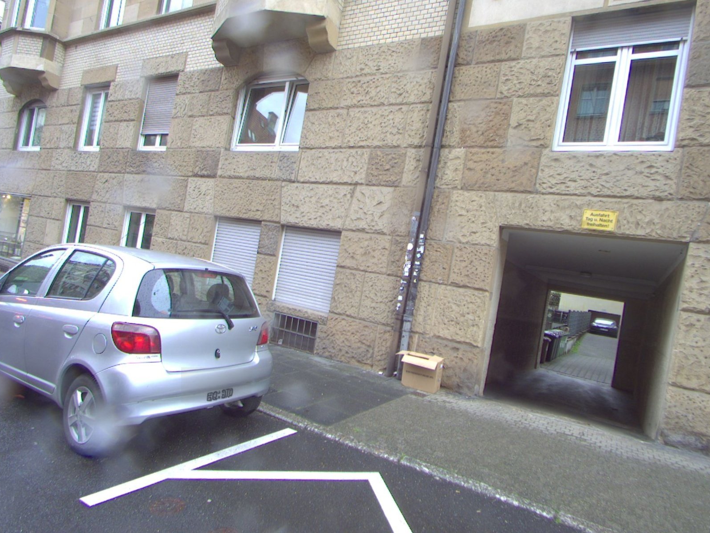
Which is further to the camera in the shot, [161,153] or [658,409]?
[161,153]

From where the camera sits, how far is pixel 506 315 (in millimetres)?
9760

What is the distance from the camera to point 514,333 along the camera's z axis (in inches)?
424

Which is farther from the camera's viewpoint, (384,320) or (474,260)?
(384,320)

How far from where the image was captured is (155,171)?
1053 cm

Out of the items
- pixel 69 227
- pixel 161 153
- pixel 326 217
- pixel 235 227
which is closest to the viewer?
pixel 326 217

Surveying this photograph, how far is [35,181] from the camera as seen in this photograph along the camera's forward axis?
45.3ft

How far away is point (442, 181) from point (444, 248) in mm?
998

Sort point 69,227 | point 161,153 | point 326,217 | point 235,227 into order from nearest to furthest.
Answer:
point 326,217 < point 235,227 < point 161,153 < point 69,227

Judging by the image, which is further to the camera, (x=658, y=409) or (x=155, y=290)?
(x=658, y=409)

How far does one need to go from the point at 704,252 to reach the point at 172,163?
10.0m

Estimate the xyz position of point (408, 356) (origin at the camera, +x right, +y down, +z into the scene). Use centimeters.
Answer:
(77, 125, 628)

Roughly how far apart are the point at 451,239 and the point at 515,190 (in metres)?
1.10

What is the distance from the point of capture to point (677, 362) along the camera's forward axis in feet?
16.2

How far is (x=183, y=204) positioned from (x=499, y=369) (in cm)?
801

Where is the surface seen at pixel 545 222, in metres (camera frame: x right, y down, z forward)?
(2.55, -0.57, 5.83)

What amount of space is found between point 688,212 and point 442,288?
3095 mm

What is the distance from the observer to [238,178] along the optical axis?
9.03 meters

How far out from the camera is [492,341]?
21.6 feet

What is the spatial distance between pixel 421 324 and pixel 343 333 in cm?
144

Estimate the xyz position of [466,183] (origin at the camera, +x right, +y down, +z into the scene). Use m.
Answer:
(1.66, -1.18, 6.48)

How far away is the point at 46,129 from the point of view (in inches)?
541

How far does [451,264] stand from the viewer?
21.2ft
